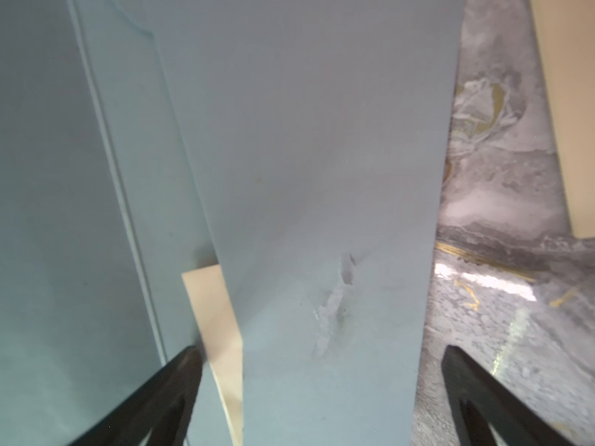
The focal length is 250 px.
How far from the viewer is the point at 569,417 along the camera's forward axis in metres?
0.105

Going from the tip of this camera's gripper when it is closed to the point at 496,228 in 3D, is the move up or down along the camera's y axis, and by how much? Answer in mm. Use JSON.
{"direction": "up", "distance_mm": 47}

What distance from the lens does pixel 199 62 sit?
0.087 m

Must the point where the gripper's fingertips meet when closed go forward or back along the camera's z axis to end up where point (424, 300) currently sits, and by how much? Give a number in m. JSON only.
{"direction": "forward", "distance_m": 0.026}

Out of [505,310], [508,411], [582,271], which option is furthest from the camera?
[505,310]

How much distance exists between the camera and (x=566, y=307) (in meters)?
0.090

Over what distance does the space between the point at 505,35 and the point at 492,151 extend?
3.4 cm

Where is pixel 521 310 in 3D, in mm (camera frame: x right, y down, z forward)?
(97, 35, 100)

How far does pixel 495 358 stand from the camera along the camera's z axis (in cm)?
11.4

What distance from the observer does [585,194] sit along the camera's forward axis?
7.5 cm

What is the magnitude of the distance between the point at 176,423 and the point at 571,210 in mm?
150

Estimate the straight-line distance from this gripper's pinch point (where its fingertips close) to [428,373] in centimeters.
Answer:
8.9

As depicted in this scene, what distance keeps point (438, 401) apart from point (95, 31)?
8.90 inches

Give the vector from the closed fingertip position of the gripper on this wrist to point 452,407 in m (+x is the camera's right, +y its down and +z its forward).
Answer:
(0.045, 0.011, -0.012)

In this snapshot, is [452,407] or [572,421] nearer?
[452,407]

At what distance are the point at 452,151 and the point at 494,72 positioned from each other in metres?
0.026

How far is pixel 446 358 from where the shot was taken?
3.46 inches

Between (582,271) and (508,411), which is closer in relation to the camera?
(508,411)

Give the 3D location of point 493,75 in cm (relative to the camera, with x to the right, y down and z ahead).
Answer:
(6.6, -4.6, 7.7)

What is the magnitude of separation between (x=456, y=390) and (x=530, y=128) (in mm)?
87

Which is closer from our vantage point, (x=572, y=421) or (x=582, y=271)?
(x=582, y=271)

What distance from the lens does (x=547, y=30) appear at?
6.7cm

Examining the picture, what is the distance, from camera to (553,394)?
4.14 inches

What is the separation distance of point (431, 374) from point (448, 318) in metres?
0.042

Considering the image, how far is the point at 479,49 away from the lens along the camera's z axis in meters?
0.077

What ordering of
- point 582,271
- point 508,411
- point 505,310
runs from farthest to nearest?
1. point 505,310
2. point 582,271
3. point 508,411

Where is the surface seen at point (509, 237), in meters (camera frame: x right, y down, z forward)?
(0.084, 0.005, 0.092)
